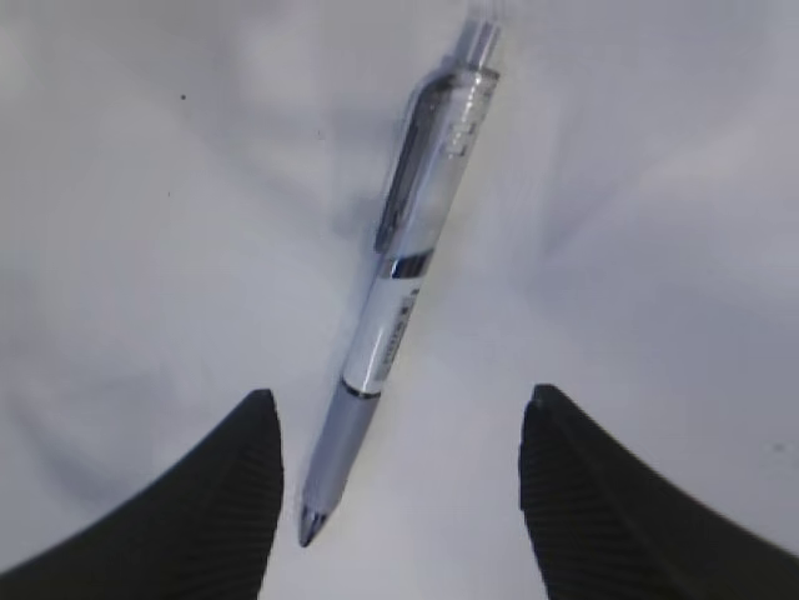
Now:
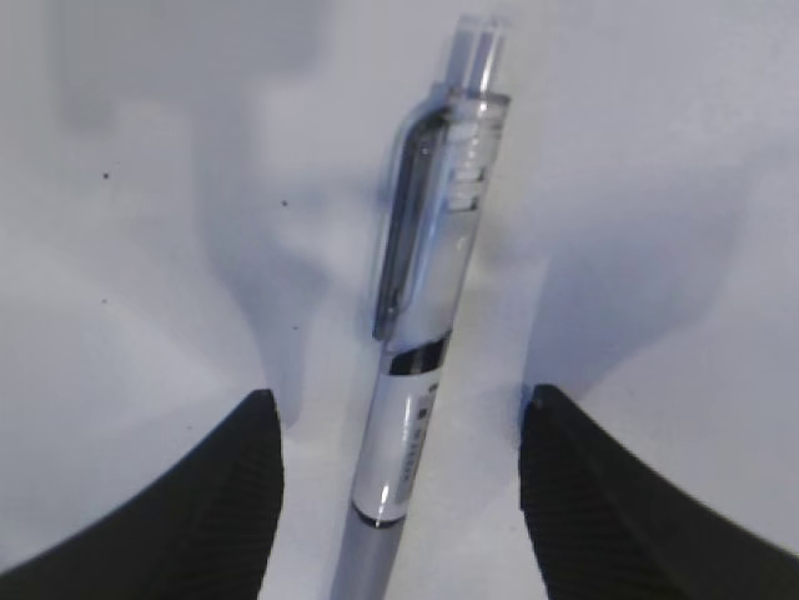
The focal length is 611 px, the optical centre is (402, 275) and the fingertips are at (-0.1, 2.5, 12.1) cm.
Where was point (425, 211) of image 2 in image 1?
[426, 153]
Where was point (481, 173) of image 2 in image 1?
[471, 127]
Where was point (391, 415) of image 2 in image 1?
[379, 308]
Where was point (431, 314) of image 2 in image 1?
[421, 232]
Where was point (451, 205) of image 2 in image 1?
[447, 149]
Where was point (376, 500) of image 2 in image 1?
[361, 375]
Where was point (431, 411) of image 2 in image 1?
[411, 311]
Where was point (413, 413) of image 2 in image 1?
[397, 309]
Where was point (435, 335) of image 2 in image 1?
[421, 249]
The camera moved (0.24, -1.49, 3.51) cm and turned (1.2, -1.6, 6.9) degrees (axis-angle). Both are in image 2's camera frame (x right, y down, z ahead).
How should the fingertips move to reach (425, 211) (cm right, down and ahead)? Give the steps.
Same point in image 1: (426, 153)
Lens distortion: small
With the camera's turn undone = (426, 153) rotated by (-1.2, 1.6, -6.9) degrees = (429, 163)
Disparity in y = 163 − 211 = -48 px
Pixels from centre = 163 − 275 = -112 px
Depth = (focal length × move down − pixels from centre × move ahead) ÷ disparity = (611 × (-1.49) − (-112) × 3.51) ÷ (-48) = (-910.39 − (-393.12)) ÷ (-48) = -517.27 ÷ (-48) = 10.8 cm
Right of the camera = (x − centre x) × depth ÷ focal length = (425 − 402) × 10.8 ÷ 611 = 0.4 cm
Down from the camera = (y − centre y) × depth ÷ focal length = (211 − 275) × 10.8 ÷ 611 = -1.1 cm
Offset = (right, down, depth) − fingertips = (0.4, -1.1, 10.8) − (-0.1, 2.5, 12.1) = (0.5, -3.6, -1.3) cm
Between the fingers? no
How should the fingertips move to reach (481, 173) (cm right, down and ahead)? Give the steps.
Same point in image 1: (471, 127)
Lens distortion: small
With the camera's turn undone = (471, 127) rotated by (-1.2, 1.6, -6.9) degrees = (470, 132)
Disparity in y = 132 − 173 = -41 px
Pixels from centre = 132 − 275 = -143 px
Depth = (focal length × move down − pixels from centre × move ahead) ÷ disparity = (611 × (-1.49) − (-143) × 3.51) ÷ (-41) = (-910.39 − (-501.93)) ÷ (-41) = -408.46 ÷ (-41) = 10.0 cm
Right of the camera = (x − centre x) × depth ÷ focal length = (481 − 402) × 10.0 ÷ 611 = 1.3 cm
Down from the camera = (y − centre y) × depth ÷ focal length = (173 − 275) × 10.0 ÷ 611 = -1.7 cm
Offset = (right, down, depth) − fingertips = (1.3, -1.7, 10.0) − (-0.1, 2.5, 12.1) = (1.4, -4.2, -2.1) cm
Between the fingers? no
